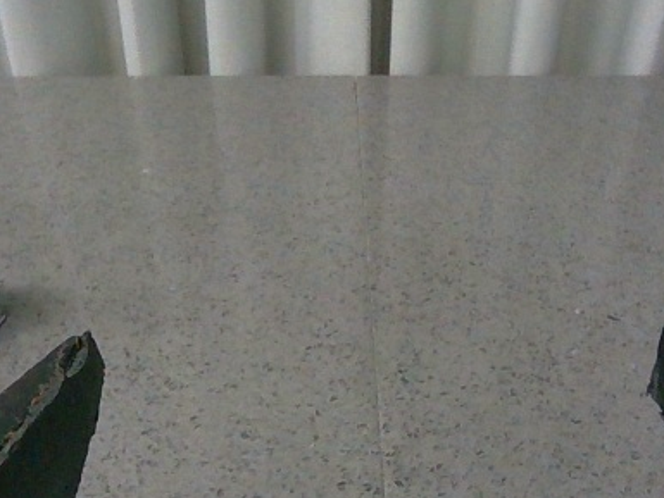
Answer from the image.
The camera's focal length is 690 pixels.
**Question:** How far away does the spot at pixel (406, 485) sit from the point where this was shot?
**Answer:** 0.278 meters.

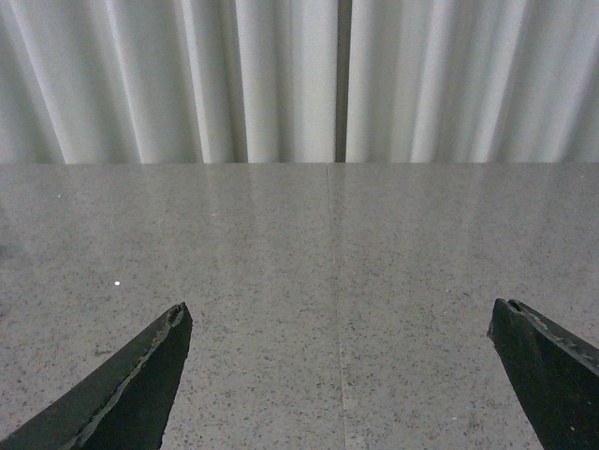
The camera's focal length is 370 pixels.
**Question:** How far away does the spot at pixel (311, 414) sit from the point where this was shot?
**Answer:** 0.251 meters.

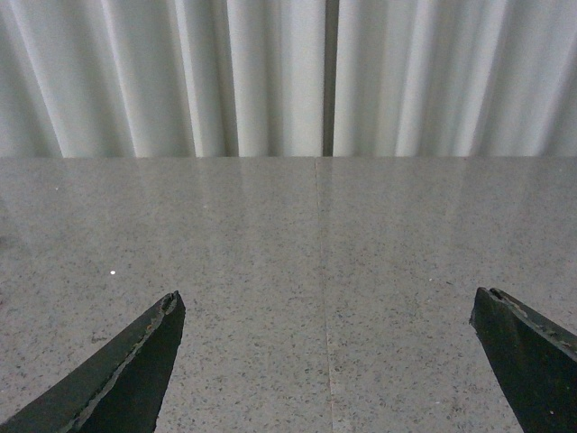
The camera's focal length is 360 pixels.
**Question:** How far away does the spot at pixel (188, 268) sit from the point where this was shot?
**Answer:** 0.377 meters.

